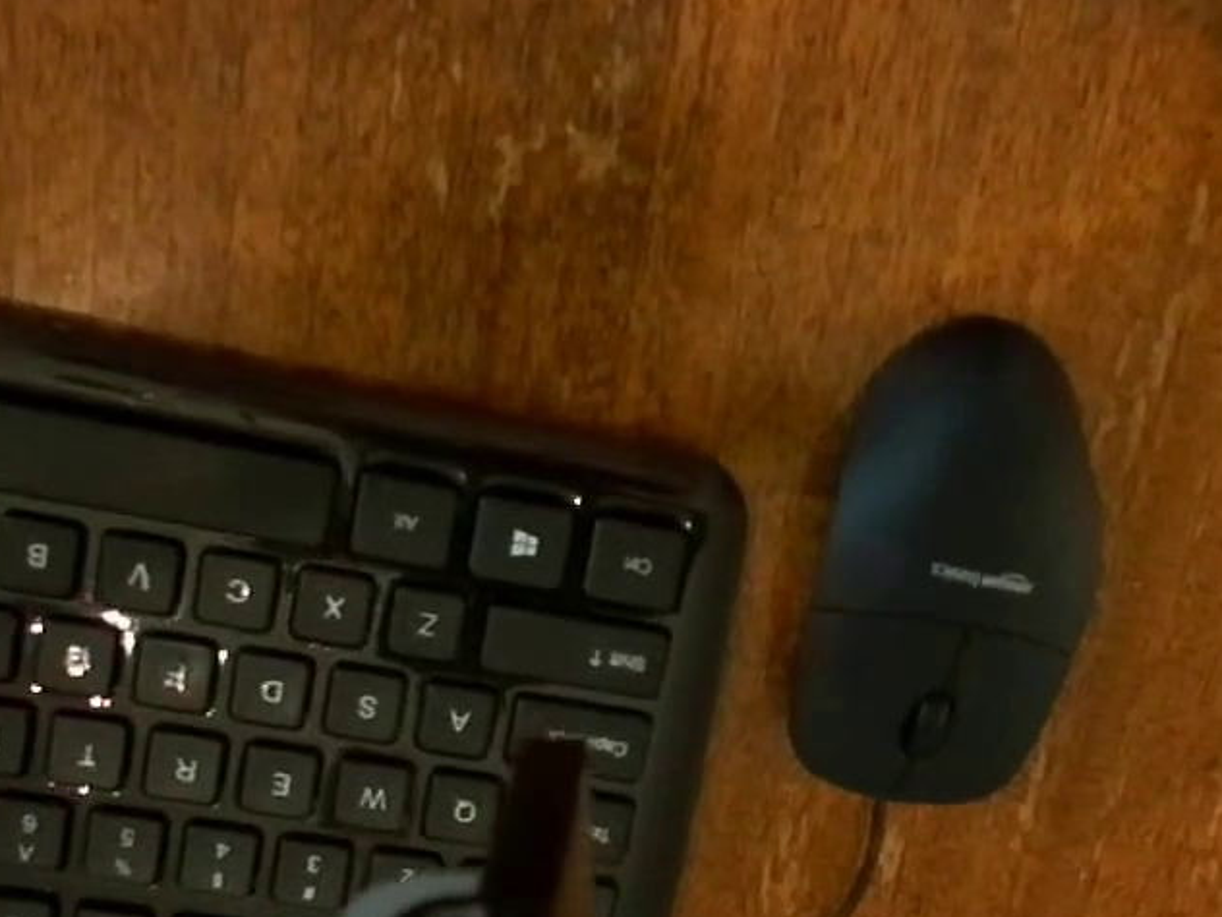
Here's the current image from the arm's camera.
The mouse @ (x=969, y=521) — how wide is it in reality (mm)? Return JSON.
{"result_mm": 60}
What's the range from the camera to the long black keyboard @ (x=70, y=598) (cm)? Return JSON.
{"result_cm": 27.8}
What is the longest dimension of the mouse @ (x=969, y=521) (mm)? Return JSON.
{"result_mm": 105}
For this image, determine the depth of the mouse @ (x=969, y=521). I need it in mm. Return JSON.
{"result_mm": 287}
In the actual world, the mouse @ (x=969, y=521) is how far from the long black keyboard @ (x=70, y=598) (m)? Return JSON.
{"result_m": 0.179}
